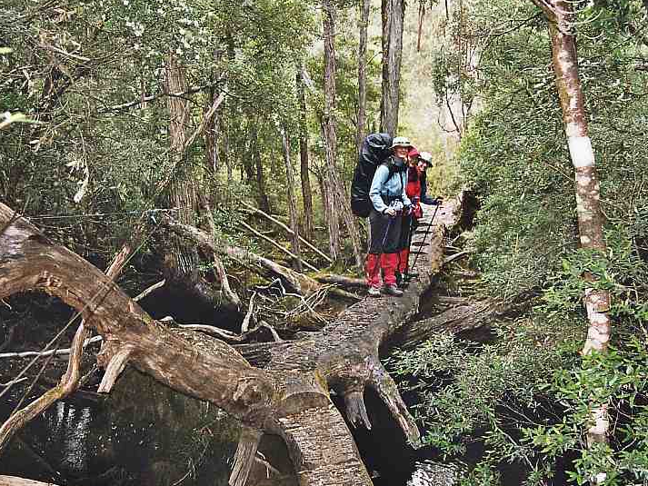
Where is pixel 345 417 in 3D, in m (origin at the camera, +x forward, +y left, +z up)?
(8.08, -0.26, -2.04)

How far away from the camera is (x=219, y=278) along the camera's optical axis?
950 centimetres

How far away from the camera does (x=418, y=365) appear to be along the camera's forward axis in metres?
5.84

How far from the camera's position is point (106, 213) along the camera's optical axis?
7.90 m

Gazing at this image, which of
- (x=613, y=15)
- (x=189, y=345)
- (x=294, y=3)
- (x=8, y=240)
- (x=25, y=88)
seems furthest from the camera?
(x=294, y=3)

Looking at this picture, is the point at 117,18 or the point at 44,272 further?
the point at 117,18

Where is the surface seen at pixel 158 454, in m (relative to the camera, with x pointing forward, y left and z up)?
(7.79, 1.84, -2.36)

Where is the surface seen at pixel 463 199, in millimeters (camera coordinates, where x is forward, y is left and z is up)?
(13574, -2752, 856)

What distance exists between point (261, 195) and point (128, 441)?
33.1ft

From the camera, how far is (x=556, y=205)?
263 inches

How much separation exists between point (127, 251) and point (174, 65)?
3.76m

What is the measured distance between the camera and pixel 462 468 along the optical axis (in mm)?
7718

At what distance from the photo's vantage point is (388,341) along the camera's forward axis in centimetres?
888

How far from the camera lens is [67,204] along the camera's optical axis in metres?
7.98

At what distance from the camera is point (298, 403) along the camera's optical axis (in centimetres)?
605

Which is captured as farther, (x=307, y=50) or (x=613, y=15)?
(x=307, y=50)

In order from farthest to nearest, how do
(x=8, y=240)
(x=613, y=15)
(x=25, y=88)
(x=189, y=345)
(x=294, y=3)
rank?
1. (x=294, y=3)
2. (x=25, y=88)
3. (x=189, y=345)
4. (x=8, y=240)
5. (x=613, y=15)

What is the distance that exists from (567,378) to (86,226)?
6.30 m

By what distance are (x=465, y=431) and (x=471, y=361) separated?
1.90 ft

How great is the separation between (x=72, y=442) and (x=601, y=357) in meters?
6.26

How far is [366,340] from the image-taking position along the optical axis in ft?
25.5

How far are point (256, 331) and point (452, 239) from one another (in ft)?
19.2

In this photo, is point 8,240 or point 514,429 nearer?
point 8,240
